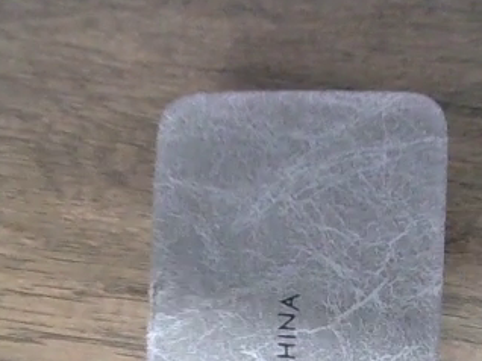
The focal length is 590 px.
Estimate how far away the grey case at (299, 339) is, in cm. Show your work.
Real size ≈ 6.4 cm
Edges: (149, 334), (437, 345)
Size in pixels = √((437 − 149)² + (345 − 334)²) = 288 px
Distance = focal length × real size / size in pixels = 590 × 6.4 / 288 = 13.1 cm
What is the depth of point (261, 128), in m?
0.131
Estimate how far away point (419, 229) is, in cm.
12.3
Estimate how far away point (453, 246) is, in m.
0.154
